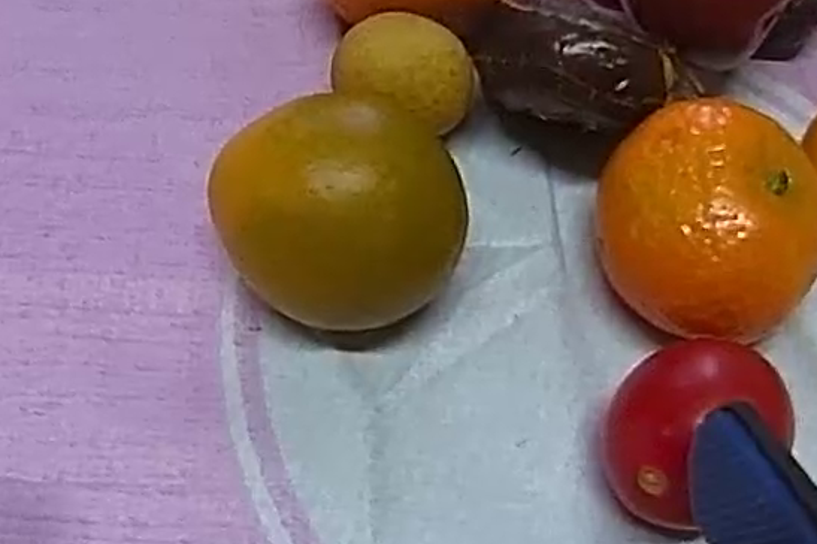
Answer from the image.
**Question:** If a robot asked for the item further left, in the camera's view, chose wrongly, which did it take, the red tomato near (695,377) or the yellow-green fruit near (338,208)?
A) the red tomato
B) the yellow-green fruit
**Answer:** A)

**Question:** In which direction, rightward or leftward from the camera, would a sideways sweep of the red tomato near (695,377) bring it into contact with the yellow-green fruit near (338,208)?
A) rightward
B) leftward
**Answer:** B)

